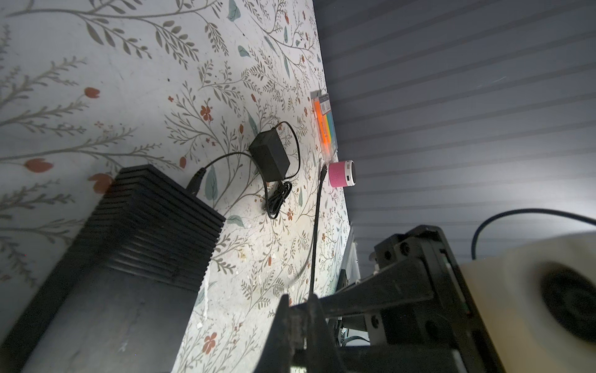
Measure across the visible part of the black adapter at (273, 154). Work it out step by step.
Real size ≈ 3.9 cm
Endpoints: (255, 162), (284, 150)
Apparent size = √((284 - 255)² + (162 - 150)²) = 31 px
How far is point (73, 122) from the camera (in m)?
0.11
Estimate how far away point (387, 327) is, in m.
0.14
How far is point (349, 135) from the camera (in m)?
0.65
